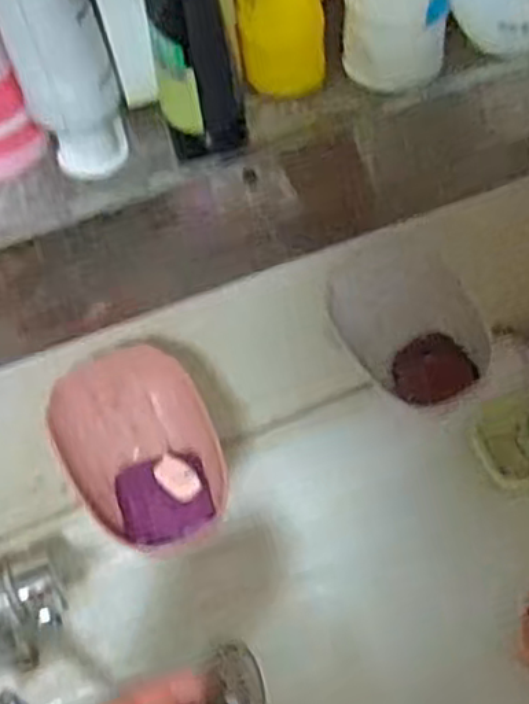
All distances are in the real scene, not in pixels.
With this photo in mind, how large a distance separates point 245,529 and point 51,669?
175mm

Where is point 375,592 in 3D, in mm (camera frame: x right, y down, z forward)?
(85, 186, 659)

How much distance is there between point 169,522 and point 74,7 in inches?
11.39

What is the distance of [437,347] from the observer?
0.556m

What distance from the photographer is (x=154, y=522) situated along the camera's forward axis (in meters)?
0.530

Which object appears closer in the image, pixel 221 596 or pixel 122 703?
pixel 122 703

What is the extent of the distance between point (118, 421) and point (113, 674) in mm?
236

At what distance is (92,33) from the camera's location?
370mm

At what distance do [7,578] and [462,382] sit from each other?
1.077 feet

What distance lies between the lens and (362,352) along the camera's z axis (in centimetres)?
56.4

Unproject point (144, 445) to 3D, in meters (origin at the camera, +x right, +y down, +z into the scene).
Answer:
(-0.071, 0.058, 0.545)

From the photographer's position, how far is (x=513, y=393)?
695mm

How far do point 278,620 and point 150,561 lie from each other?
0.358 ft

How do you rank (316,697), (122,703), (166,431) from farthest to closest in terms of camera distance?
(316,697), (166,431), (122,703)

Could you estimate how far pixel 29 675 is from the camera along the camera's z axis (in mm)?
634

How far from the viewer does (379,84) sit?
41.8 cm

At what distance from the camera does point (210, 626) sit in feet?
2.218

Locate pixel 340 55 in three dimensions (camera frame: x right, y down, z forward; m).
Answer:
(0.037, -0.134, 0.432)

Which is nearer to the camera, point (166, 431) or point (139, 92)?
point (139, 92)

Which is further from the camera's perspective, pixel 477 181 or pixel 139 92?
pixel 477 181

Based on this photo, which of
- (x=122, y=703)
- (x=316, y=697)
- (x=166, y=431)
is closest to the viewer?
(x=122, y=703)

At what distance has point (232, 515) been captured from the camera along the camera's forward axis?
0.691 metres

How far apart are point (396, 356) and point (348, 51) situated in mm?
200
